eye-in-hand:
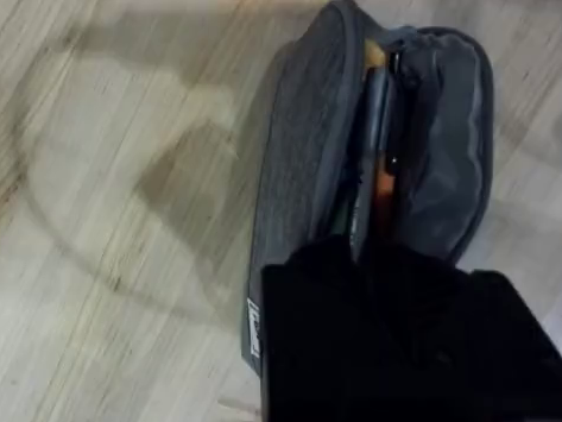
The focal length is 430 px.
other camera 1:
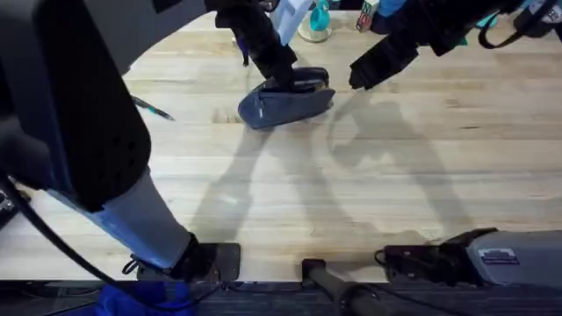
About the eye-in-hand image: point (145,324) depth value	29.0 cm
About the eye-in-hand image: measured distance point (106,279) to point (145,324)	4.0 cm
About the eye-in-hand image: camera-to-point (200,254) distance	28.5 cm
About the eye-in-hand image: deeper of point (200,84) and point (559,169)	Point (559,169)
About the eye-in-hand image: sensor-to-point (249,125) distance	27.2 cm
